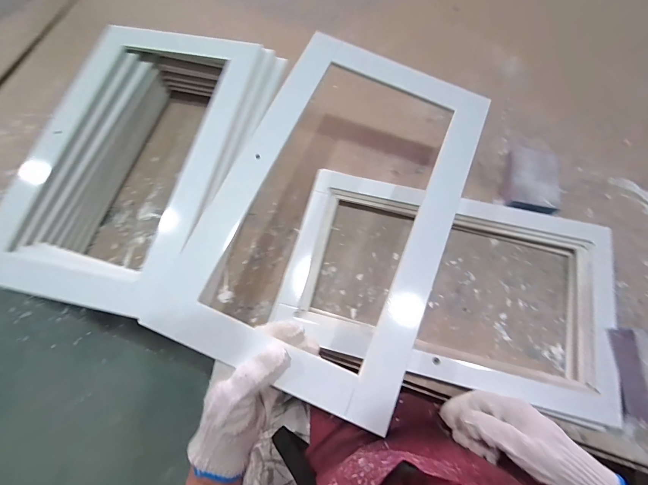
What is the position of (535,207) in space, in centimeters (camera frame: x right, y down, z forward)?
(30.6, -5.1, 43.7)

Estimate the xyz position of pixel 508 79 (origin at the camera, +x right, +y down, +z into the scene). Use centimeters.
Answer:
(33.8, -30.0, 55.3)

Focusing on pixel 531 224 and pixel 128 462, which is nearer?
pixel 531 224

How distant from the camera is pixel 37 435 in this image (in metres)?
1.070

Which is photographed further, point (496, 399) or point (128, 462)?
point (128, 462)

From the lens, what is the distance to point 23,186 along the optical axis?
1.293 feet

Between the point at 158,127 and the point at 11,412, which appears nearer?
the point at 158,127

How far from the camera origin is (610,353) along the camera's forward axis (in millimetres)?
367

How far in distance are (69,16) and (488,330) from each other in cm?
104.2

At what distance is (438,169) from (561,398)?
0.309 meters

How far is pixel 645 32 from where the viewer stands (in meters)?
0.561

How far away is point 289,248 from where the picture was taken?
1.495 feet

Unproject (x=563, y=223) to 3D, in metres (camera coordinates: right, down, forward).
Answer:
(0.338, -0.027, 0.426)

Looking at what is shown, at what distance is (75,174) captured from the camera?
1.427ft

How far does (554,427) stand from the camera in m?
0.308

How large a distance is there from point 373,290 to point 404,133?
0.953 ft

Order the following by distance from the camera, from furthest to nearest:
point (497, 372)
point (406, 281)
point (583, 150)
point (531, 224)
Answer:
point (583, 150)
point (531, 224)
point (497, 372)
point (406, 281)

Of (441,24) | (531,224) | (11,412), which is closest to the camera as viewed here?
(531,224)

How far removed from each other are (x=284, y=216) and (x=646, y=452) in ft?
1.778

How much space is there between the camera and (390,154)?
500 millimetres

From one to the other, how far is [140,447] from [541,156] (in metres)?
1.581

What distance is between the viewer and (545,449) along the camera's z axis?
0.961 feet

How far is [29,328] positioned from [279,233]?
1341mm
